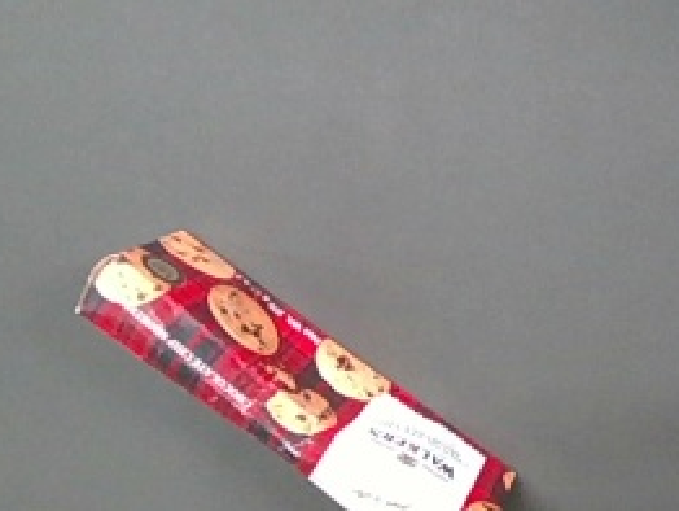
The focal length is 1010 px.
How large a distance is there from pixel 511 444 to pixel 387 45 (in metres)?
0.224

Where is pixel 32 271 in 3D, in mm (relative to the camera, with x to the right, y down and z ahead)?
(-163, 10, 587)

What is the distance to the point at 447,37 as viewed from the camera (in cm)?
53.4

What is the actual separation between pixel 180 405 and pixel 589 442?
0.228m

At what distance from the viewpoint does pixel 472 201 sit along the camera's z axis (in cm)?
53.8

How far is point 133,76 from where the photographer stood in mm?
567

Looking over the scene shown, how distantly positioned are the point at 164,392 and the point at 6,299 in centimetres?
9.8

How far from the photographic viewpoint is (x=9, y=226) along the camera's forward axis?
0.588 meters

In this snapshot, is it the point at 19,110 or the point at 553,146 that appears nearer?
the point at 553,146

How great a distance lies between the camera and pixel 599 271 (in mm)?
528

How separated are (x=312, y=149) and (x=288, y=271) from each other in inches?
2.62

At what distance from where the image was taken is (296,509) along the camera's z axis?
57.1cm

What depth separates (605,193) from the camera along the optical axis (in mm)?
524

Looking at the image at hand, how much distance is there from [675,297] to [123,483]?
0.325 meters

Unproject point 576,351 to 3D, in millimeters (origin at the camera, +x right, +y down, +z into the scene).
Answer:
(129, 52, 534)

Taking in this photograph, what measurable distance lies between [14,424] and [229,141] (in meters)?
0.200

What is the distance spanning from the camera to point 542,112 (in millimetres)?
527

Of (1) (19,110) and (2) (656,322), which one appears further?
(1) (19,110)

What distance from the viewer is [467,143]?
1.759 ft

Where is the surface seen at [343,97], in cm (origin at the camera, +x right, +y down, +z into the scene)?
(0.4, -8.2, 54.7)
